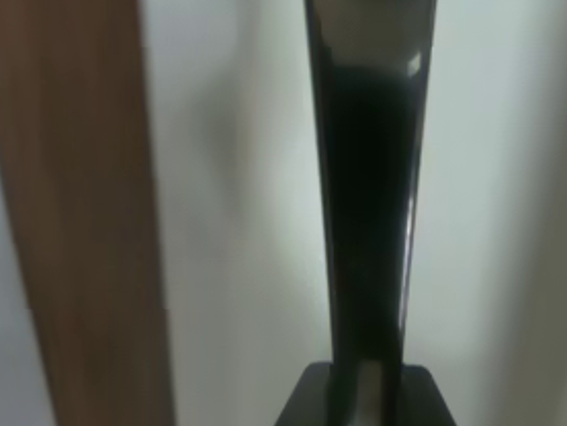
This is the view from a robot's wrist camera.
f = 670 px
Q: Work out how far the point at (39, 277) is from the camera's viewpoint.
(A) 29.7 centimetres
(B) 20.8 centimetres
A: (A)
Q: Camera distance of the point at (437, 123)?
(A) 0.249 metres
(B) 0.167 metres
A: (B)
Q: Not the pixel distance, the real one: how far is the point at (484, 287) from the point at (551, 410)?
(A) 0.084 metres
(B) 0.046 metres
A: (B)
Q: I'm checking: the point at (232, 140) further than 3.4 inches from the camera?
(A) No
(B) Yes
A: (B)
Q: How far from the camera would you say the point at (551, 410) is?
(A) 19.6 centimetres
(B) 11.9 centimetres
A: (A)
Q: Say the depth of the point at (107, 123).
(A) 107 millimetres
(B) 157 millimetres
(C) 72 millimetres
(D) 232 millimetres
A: (D)
